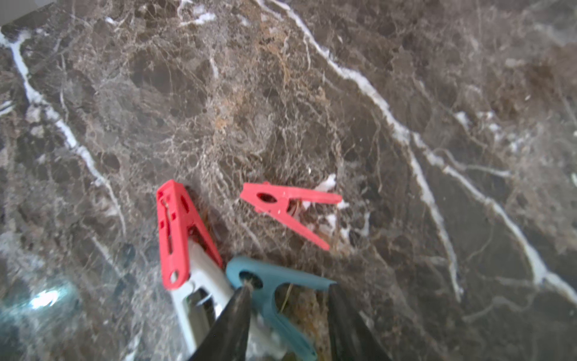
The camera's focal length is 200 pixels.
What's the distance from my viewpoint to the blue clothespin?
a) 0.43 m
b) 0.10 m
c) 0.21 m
b
